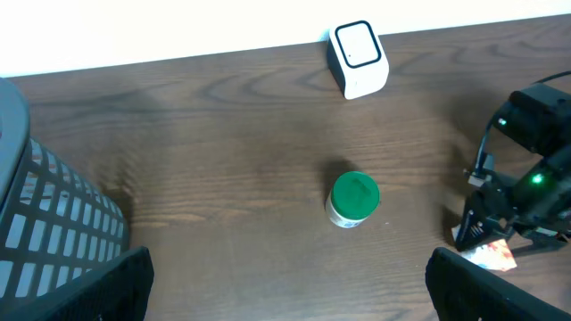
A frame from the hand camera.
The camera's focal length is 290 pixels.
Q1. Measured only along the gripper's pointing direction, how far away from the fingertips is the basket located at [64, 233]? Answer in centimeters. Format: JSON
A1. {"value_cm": 15.5}

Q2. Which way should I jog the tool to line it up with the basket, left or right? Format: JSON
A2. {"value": "left"}

